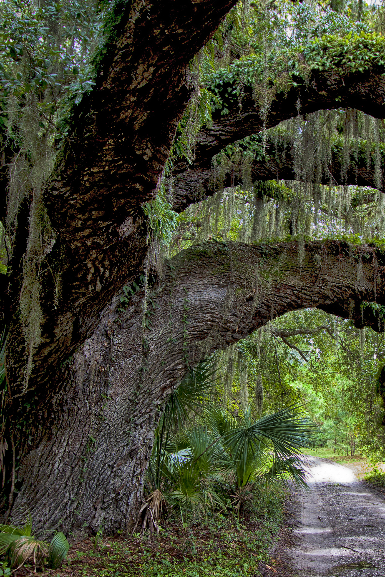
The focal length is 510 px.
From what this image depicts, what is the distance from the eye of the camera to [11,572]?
3554 millimetres

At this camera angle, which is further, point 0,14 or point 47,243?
point 0,14

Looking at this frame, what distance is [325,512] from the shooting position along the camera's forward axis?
30.3 feet

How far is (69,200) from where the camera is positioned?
353 centimetres

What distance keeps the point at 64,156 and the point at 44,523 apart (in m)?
3.00

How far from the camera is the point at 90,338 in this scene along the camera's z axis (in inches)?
194

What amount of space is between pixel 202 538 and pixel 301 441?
1661 mm

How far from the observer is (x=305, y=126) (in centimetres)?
662

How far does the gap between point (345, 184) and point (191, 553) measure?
501cm

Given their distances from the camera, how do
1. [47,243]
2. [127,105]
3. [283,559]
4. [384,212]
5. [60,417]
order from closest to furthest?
1. [127,105]
2. [47,243]
3. [60,417]
4. [283,559]
5. [384,212]

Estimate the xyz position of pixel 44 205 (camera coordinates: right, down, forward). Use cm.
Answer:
(-102, -56, 378)

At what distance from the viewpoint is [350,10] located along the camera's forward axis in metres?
7.51

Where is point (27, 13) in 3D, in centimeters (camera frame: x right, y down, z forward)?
(-161, -273, 561)

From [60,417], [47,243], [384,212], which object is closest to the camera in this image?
[47,243]

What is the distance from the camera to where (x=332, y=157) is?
22.5 feet

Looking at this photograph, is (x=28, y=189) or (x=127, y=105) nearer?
(x=127, y=105)

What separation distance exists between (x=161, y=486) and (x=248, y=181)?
3.84 m

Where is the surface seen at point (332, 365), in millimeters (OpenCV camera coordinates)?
(3862, 2123, 13601)

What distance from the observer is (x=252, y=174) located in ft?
22.6

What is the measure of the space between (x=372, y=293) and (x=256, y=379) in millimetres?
5036

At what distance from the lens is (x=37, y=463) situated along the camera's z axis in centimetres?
453

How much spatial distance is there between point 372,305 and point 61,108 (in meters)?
5.55
